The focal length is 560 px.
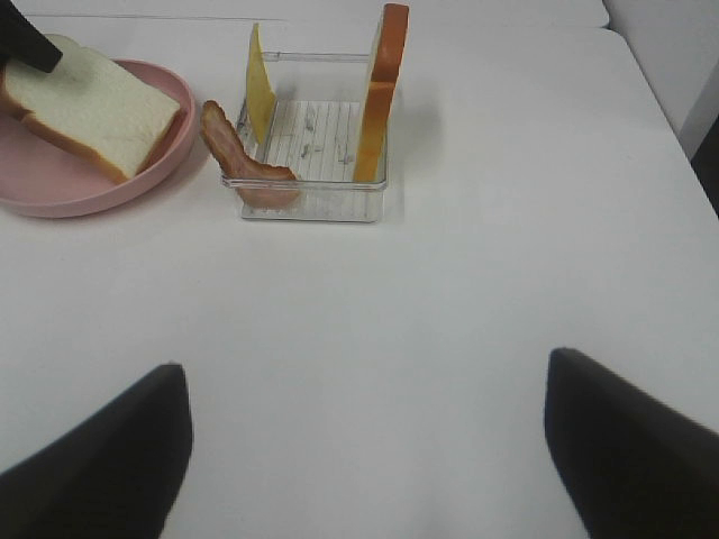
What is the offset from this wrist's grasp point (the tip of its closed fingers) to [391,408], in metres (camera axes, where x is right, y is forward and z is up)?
(0.021, 0.248, -0.073)

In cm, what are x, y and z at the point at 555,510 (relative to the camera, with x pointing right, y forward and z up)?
(11.3, 32.8, -15.1)

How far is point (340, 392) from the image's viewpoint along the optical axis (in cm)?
37.6

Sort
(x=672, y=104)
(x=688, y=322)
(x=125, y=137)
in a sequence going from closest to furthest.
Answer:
(x=688, y=322) → (x=125, y=137) → (x=672, y=104)

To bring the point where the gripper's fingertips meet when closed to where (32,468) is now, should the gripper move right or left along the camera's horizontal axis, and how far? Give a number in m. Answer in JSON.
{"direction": "left", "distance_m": 0.046}

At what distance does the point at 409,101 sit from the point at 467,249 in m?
0.205

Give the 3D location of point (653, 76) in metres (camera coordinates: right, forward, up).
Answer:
(0.308, 0.596, 0.181)

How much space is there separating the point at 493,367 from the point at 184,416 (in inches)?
11.95

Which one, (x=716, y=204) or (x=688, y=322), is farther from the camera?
(x=716, y=204)

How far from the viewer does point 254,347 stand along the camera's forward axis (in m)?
0.399

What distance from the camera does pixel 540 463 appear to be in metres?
0.345

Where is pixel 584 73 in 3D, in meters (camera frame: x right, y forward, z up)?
(0.244, 0.614, 0.191)

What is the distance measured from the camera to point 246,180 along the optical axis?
0.443 m

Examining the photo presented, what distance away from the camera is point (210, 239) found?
465 mm

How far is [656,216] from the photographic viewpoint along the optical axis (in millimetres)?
479

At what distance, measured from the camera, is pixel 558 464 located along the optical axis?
115 millimetres

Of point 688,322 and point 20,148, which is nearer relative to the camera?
point 688,322

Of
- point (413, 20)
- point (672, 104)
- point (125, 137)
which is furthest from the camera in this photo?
point (413, 20)

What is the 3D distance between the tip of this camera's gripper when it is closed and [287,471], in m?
0.250

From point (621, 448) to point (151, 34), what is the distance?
70.5 centimetres

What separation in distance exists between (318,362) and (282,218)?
139 mm

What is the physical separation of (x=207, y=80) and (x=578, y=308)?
0.441 m

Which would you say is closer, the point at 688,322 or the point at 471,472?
the point at 471,472

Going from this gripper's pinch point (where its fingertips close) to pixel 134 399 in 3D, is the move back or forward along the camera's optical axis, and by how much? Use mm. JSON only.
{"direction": "back", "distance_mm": 22}

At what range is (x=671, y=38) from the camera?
1.827ft

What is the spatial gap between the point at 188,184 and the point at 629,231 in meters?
0.382

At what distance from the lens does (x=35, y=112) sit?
468 millimetres
